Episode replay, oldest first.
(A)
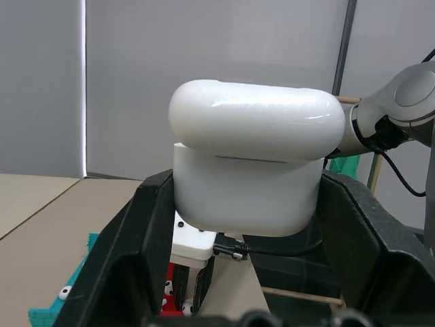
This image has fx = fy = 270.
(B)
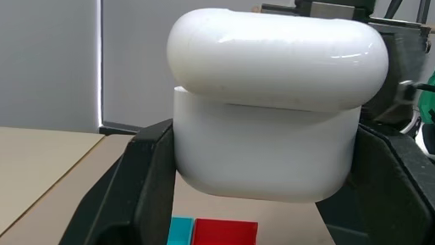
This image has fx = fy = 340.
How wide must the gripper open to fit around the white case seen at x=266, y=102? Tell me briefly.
The physical width of the white case seen at x=266, y=102 comes out to 4.9 cm.
